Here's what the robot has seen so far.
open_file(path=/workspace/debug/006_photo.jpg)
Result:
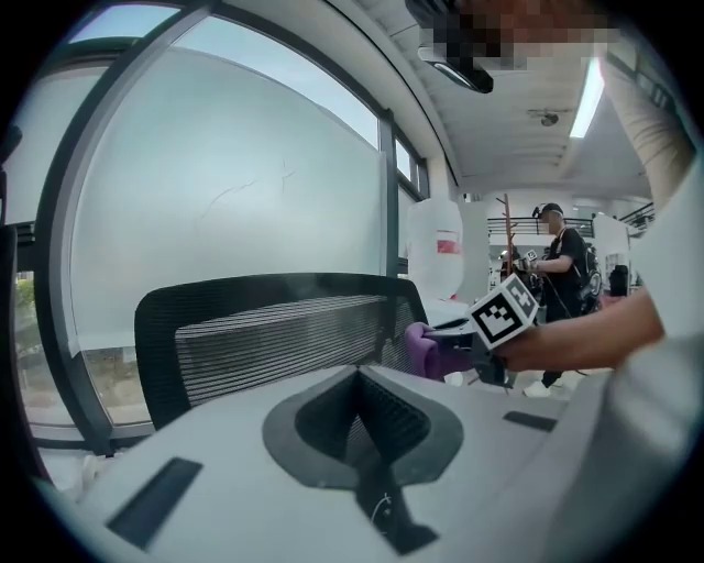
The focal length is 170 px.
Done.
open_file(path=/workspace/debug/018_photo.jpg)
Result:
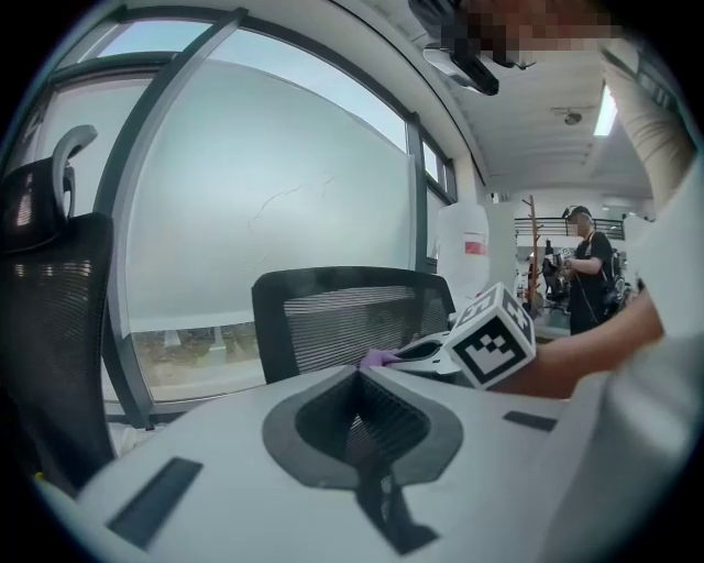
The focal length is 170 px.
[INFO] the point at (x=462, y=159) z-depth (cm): 173
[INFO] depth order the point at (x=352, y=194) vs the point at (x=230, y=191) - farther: point at (x=352, y=194)
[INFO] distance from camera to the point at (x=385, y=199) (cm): 108
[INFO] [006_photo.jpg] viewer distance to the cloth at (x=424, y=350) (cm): 29
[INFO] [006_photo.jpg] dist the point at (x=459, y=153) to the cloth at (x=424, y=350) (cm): 319
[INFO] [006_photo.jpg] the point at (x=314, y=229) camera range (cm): 81
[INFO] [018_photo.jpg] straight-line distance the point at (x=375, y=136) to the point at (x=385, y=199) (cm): 50
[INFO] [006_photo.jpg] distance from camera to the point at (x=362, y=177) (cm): 107
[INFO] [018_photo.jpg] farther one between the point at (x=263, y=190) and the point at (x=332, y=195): point at (x=332, y=195)
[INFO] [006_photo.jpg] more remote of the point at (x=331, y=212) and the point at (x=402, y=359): point at (x=331, y=212)
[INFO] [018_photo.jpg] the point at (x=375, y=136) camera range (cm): 98
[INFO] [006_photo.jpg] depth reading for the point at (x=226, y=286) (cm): 16
